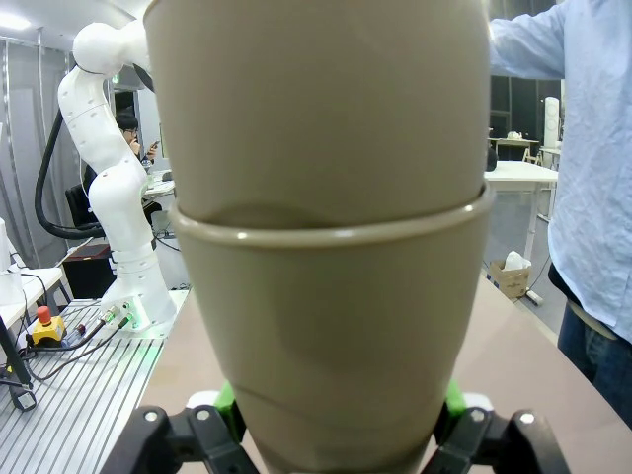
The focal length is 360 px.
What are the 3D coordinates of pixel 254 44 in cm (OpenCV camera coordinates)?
(-0.9, -2.9, 4.3)

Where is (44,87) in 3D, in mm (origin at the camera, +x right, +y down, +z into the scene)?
(-3196, -1905, 2958)

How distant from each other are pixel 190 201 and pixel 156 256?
83.2cm

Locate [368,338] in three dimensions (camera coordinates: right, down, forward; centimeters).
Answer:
(1.0, 1.6, 6.4)

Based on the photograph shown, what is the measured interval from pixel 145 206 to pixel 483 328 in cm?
255.0

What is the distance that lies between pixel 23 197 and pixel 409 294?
4206 mm

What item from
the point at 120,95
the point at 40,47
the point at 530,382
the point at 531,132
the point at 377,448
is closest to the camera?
the point at 377,448

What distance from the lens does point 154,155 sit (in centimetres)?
306.9

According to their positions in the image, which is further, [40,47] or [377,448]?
[40,47]

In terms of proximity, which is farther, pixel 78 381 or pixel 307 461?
pixel 78 381

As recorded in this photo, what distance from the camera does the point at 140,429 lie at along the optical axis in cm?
7.8

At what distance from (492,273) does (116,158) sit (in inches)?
91.07

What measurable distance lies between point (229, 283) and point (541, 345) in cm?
54.4

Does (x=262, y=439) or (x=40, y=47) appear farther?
(x=40, y=47)

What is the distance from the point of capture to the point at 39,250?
10.298 feet

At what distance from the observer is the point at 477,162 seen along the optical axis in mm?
59

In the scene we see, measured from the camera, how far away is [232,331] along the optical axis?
0.229 ft

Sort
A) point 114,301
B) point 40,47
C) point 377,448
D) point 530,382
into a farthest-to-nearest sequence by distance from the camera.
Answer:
point 40,47, point 114,301, point 530,382, point 377,448

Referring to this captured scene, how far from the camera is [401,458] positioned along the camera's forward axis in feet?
0.304

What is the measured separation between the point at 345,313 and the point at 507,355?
48.5cm

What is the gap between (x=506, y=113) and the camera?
527.1 centimetres

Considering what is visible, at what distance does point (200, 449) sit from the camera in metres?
0.082

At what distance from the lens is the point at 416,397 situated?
7.8 cm
